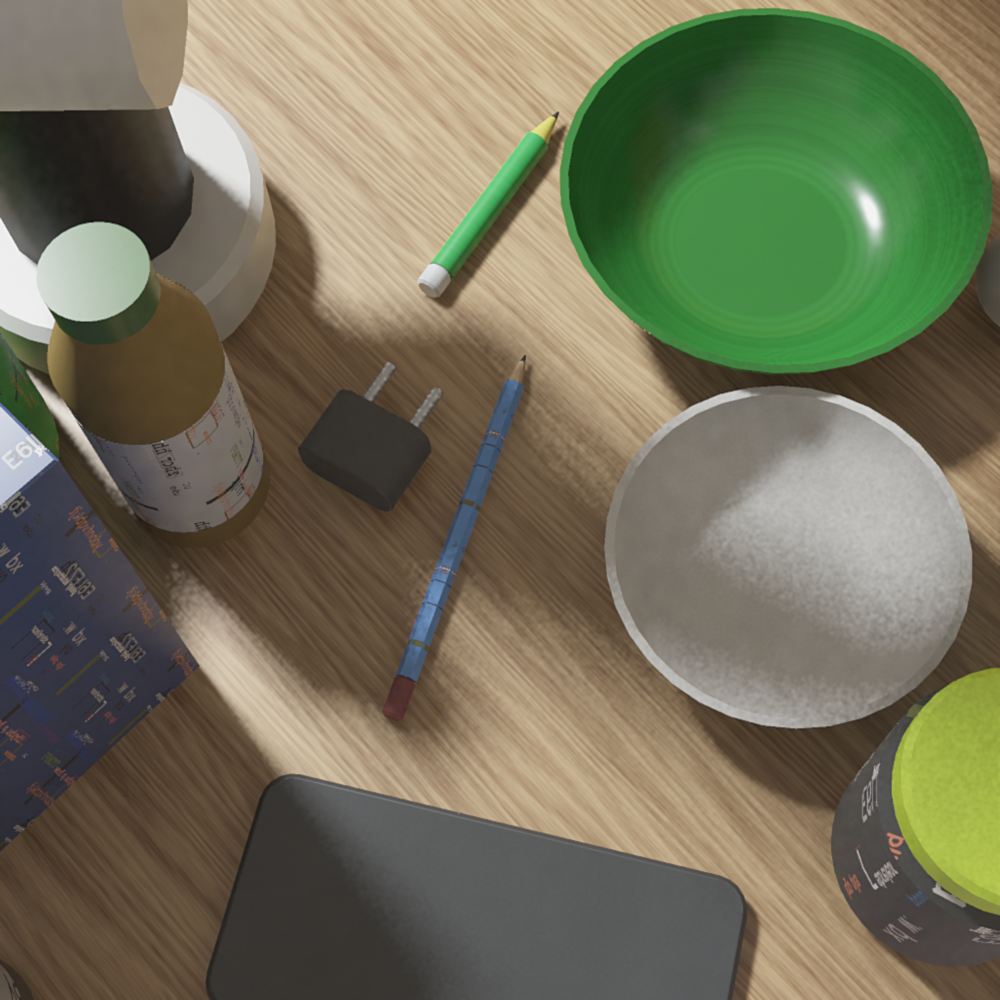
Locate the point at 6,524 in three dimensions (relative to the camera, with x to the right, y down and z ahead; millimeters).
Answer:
(-116, 6, 375)

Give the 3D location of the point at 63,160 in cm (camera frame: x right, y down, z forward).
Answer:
(-13.1, -10.2, 48.2)

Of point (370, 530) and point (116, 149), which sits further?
point (370, 530)

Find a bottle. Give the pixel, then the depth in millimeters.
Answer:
(151, 388), 446 millimeters

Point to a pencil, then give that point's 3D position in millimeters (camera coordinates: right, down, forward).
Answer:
(454, 546), at (-15, 15, 534)

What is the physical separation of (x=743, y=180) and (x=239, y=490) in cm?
21.9

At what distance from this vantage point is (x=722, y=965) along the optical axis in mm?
478

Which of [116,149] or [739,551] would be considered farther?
[739,551]

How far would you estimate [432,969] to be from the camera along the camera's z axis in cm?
48.0

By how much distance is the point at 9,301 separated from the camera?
1.778ft

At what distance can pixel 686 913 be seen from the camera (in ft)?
1.590

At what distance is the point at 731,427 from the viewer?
53.1cm

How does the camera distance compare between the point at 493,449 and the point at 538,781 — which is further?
the point at 493,449

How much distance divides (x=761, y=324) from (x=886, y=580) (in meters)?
0.103

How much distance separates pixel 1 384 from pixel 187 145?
4.82 inches

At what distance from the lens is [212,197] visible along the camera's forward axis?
556 millimetres

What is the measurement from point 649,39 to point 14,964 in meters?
0.374

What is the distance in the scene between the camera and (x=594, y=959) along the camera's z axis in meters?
0.480

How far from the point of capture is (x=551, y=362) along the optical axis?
56.7cm
